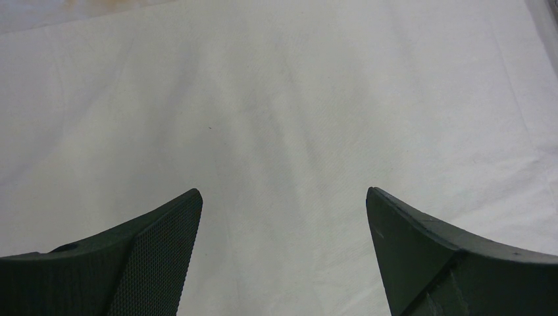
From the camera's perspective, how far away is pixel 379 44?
1.040ft

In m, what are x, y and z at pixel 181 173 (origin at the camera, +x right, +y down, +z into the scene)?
(-0.097, 0.015, 0.271)

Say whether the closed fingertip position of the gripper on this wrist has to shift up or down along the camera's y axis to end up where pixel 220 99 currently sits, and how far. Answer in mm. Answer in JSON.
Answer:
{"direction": "up", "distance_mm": 77}

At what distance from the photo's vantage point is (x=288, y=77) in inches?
11.70

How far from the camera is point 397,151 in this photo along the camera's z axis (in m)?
0.31

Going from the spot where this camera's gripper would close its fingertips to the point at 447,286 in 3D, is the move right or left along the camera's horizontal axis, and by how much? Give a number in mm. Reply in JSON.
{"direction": "right", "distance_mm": 43}

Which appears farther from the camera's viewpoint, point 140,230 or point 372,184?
point 372,184

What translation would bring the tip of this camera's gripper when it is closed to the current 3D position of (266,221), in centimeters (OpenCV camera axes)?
(-1.7, 4.3, 12.8)

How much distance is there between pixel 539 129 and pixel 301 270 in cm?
32.7

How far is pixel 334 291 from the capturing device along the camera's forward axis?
279 mm

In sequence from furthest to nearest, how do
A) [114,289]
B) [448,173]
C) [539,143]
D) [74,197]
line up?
1. [539,143]
2. [448,173]
3. [74,197]
4. [114,289]

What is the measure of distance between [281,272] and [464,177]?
8.89 inches

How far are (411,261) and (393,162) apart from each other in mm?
222

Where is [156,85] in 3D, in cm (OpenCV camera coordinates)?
(-12.5, -7.0, 27.7)

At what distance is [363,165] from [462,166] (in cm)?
11.7

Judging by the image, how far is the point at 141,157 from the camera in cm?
26.7

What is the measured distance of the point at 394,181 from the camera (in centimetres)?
30.1

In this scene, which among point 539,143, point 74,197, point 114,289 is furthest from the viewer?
point 539,143

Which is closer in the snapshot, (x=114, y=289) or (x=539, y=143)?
(x=114, y=289)

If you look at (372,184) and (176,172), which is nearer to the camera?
(176,172)

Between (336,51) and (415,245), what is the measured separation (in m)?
0.26

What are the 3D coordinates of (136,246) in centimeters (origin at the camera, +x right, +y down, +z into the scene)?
(-4.3, 2.6, 8.3)

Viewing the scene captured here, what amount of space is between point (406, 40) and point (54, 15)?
365 millimetres

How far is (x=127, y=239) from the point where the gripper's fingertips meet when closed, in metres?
0.08

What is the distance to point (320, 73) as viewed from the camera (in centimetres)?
30.3

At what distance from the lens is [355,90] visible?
0.31 m

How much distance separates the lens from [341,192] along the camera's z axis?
29.2 cm
